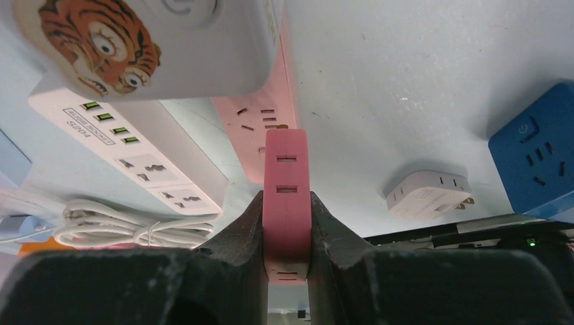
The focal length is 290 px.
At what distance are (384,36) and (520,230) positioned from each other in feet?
1.017

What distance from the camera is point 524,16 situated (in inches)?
5.32

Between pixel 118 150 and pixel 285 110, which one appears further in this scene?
pixel 118 150

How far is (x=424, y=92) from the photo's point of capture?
17.7 cm

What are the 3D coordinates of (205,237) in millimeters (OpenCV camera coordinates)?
(-112, 98, 387)

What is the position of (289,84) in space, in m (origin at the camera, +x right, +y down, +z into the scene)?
(0.000, -0.040, 0.147)

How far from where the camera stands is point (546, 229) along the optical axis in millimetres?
313

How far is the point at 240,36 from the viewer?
2.32 inches

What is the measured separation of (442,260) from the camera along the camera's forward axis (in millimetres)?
34

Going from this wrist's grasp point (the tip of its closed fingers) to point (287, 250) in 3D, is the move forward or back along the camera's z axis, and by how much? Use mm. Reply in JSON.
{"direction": "back", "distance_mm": 45}

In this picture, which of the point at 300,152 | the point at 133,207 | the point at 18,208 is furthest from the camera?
the point at 18,208

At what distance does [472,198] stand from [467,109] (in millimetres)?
134

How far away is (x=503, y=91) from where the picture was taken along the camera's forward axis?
0.172m

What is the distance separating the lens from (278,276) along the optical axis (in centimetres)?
11.5

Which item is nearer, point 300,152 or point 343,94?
point 300,152

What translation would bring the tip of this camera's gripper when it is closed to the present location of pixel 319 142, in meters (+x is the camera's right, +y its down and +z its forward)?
(0.023, -0.033, 0.075)

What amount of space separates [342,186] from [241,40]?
23.1 cm

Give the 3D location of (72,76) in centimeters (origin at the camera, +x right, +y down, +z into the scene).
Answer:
(-5.3, -2.1, 7.1)

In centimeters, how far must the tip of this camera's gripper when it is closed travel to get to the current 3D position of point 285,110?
4.7

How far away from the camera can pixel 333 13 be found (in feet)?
0.461

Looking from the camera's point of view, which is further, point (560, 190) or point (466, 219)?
point (466, 219)

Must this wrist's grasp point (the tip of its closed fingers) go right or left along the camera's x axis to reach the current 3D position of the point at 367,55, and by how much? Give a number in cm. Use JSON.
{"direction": "right", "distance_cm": 4.3}

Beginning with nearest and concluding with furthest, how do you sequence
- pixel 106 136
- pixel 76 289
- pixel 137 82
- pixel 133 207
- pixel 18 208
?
pixel 76 289 → pixel 137 82 → pixel 106 136 → pixel 133 207 → pixel 18 208

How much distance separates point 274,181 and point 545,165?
159 millimetres

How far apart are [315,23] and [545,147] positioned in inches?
5.83

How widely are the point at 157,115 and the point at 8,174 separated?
0.168 metres

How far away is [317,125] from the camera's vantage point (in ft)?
0.683
